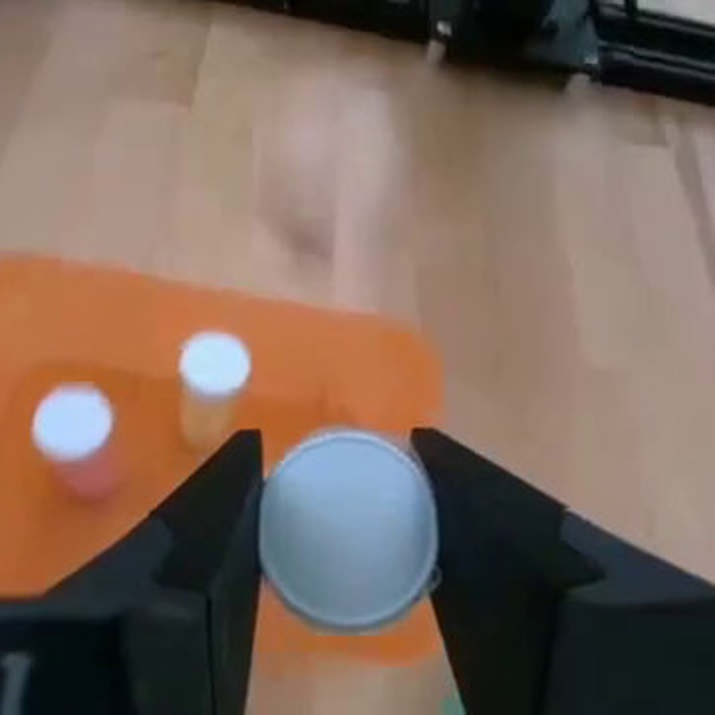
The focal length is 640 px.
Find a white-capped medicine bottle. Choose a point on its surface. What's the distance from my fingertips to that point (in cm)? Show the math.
Where the fingertips would meet: pixel (345, 469), depth ≈ 10.9 cm
White-capped medicine bottle: pixel (344, 527), depth ≈ 8.7 cm
Ahead = object depth − fingertip depth = 8.7 − 10.9 = -2.2 cm
Right of the fingertips ≈ -0.2 cm
Down from the fingertips ≈ 0.4 cm
Straight-line distance = √(ahead² + right² + down²) = √((-2.2)² + (-0.2)² + 0.4²) = 2.2 cm
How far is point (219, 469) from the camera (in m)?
0.088
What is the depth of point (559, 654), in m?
0.061
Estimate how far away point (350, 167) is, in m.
0.396
